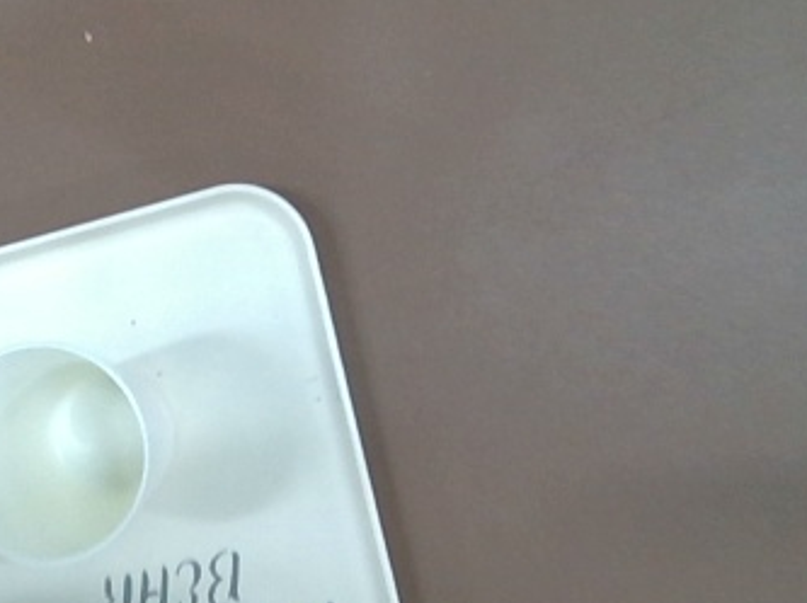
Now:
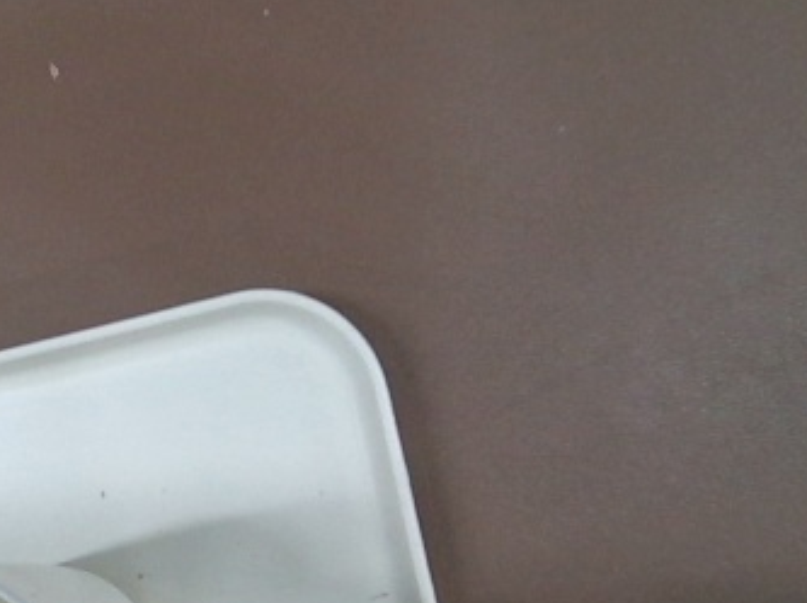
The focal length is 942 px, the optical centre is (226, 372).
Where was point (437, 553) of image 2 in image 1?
[348, 352]
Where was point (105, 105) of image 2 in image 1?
[125, 61]
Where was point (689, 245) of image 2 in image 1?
[508, 149]
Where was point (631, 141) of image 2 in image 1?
[472, 80]
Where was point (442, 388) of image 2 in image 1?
[351, 246]
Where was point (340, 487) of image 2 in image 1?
[286, 312]
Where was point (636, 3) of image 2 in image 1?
out of view
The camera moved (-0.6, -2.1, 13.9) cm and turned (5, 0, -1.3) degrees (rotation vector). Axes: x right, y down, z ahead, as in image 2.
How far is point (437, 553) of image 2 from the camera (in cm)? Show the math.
In image 1: (348, 352)
Lens distortion: small
With the camera's turn undone = (348, 352) rotated by (-5, 0, 1.3) degrees = (348, 437)
Shift in y = 437 - 553 = -116 px
Pixels from centre = 437 - 372 = 65 px
Depth = (focal length × move down - pixels from centre × move ahead) / shift = (942 × (-2.1) - 65 × 13.9) / (-116) = (-1978.2 - 903.5) / (-116) = -2881.7 / (-116) = 24.8 cm
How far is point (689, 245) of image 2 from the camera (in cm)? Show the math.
In image 1: (508, 149)
Lens distortion: small
With the camera's turn undone = (508, 149) rotated by (-5, 0, 1.3) degrees = (507, 241)
Shift in x = 507 - 689 = -182 px
Pixels from centre = 507 - 226 = 281 px
Depth = (focal length × move right - pixels from centre × move ahead) / shift = (942 × (-0.6) - 281 × 13.9) / (-182) = (-565.2 - 3905.9) / (-182) = -4471.1 / (-182) = 24.6 cm
